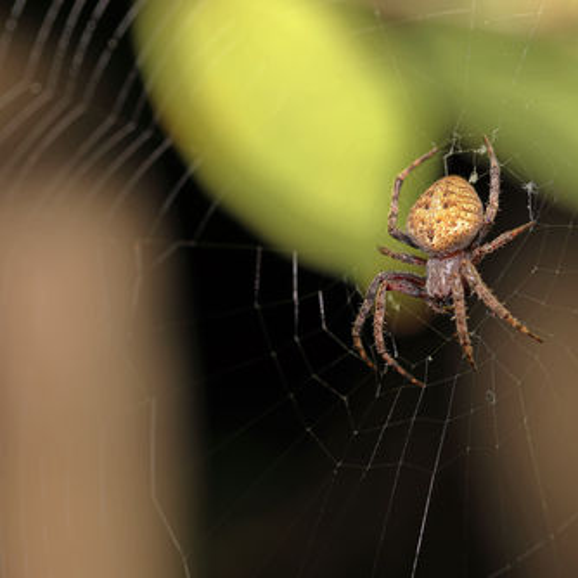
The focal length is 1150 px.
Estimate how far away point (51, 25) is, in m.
0.074
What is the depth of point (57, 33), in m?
0.075
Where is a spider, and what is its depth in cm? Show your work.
Position in the image: (445, 258)
Edge pixels: (393, 367), (488, 139)
Apparent span = sqrt((488 - 393)^2 + (367 - 139)^2) = 247 px
True span: about 1.8 cm
Depth = focal length * true span / apparent span = 1150 * 1.8 / 247 = 8.4 cm
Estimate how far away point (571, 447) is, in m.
0.075
